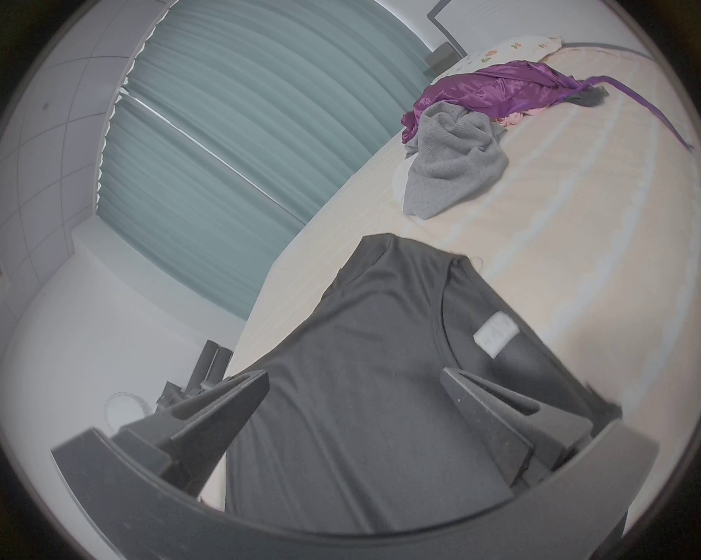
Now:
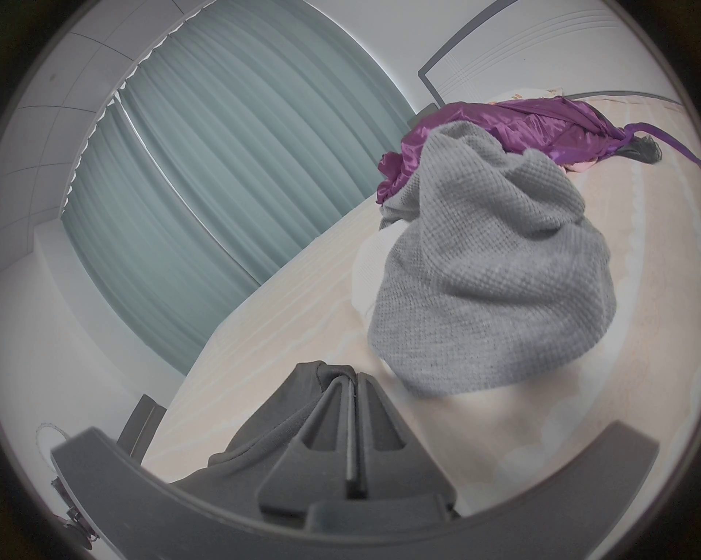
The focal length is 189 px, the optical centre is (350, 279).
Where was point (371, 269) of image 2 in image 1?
[402, 179]
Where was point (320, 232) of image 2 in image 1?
[353, 171]
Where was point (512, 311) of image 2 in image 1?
[451, 178]
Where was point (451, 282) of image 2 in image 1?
[430, 172]
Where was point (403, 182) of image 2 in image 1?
[416, 130]
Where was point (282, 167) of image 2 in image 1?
[310, 116]
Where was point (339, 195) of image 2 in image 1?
[367, 136]
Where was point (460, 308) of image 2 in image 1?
[435, 181]
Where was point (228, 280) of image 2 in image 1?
[275, 225]
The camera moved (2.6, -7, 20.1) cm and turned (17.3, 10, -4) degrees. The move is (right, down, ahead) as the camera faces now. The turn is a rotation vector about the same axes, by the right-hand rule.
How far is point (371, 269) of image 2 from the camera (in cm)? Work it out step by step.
Same point in image 1: (402, 179)
Lens distortion: too large to triangulate
Depth by eye ≈ 19.7 cm
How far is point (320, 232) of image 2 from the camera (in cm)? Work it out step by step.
Same point in image 1: (353, 171)
Lens distortion: too large to triangulate
Depth by eye ≈ 129.3 cm
